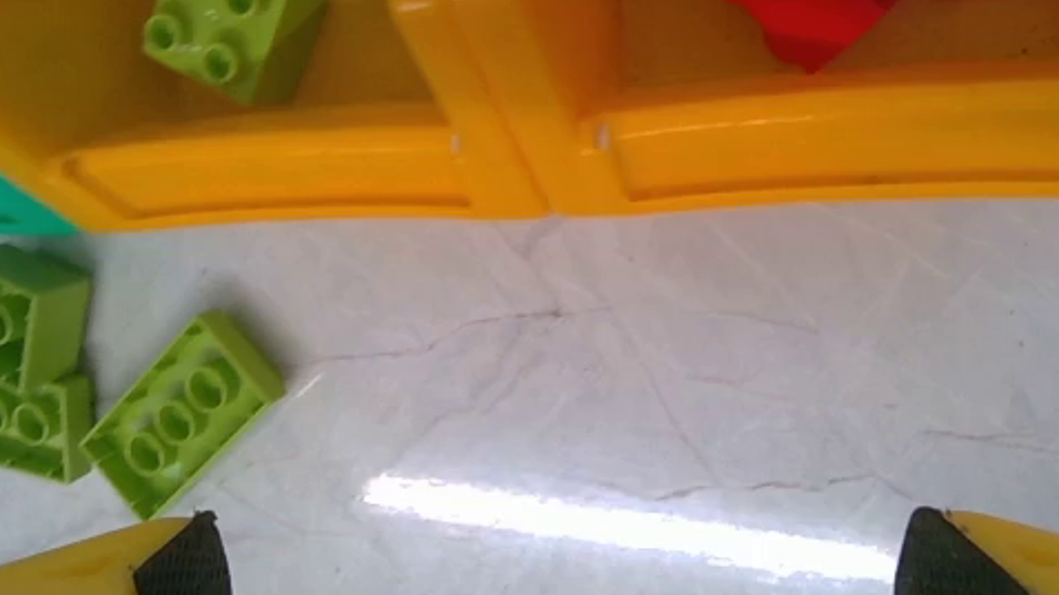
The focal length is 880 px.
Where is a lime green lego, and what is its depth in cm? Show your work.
Location: (209, 385)
Endpoints: (144, 375), (219, 451)
Apparent size = √((219 − 144)² + (451 − 375)²) = 107 px
True size ≈ 3.1 cm
Depth = focal length × true size ÷ apparent size = 880 × 3.1 ÷ 107 = 25.5 cm
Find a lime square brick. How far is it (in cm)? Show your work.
Location: (16, 305)
Endpoints: (5, 383), (23, 251)
Apparent size = √((23 − 5)² + (383 − 251)²) = 133 px
True size ≈ 3.8 cm
Depth = focal length × true size ÷ apparent size = 880 × 3.8 ÷ 133 = 25.1 cm
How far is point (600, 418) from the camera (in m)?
0.218
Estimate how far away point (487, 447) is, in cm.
22.9
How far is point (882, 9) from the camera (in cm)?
14.9
